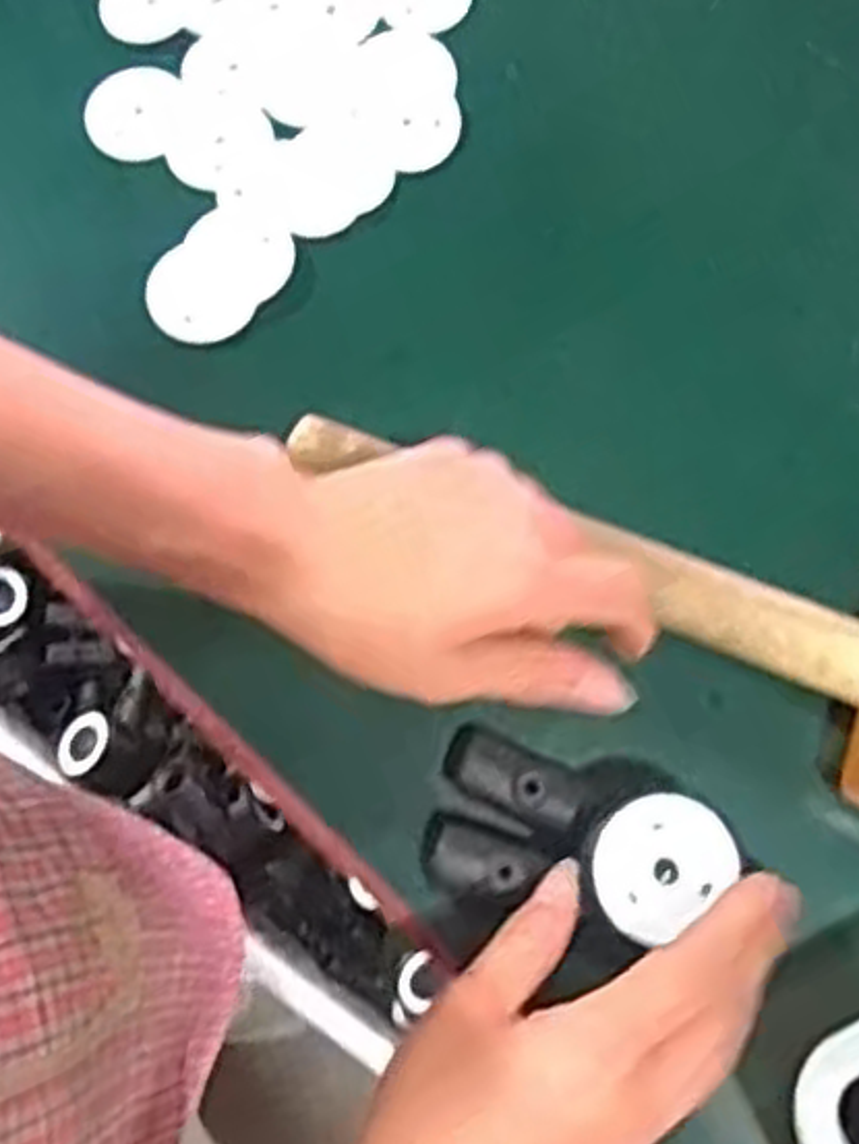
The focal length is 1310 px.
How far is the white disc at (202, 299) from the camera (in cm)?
56.4
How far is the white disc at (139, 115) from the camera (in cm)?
60.3
